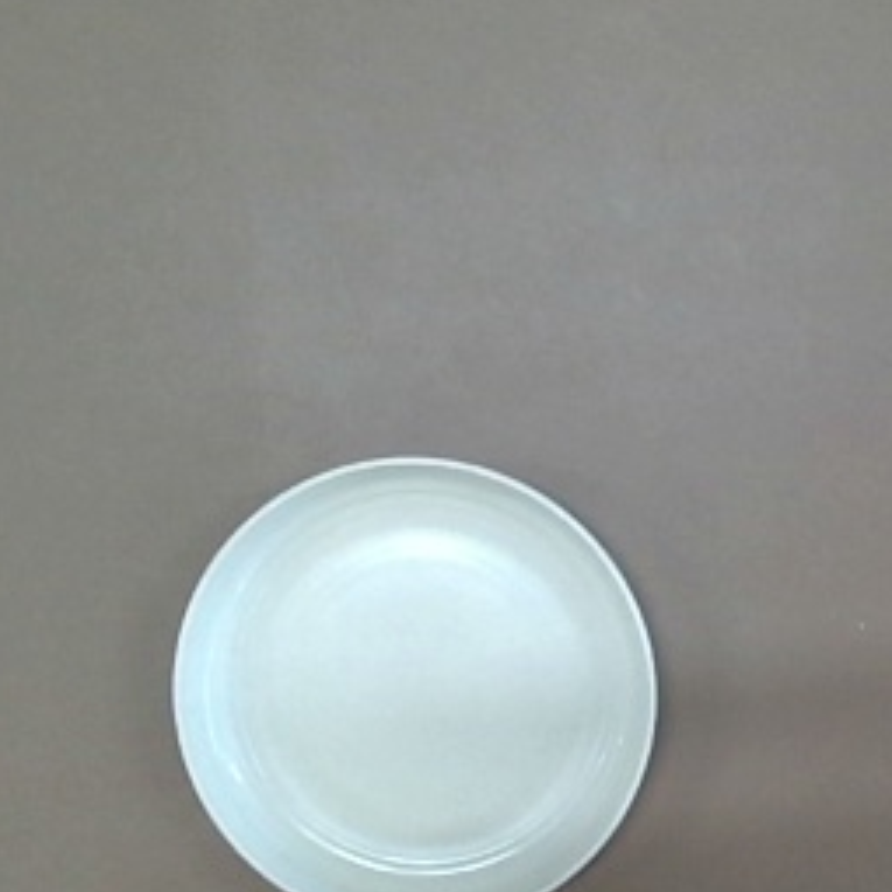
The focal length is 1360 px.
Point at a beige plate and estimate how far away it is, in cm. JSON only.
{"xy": [418, 694], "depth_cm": 58.1}
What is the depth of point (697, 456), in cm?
57.1
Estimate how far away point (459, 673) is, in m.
0.579
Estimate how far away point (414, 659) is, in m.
0.579
